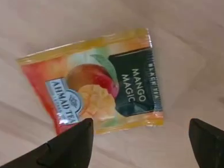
The distance separating the sachet at (95, 81) from the fingertips is 3.9 cm.
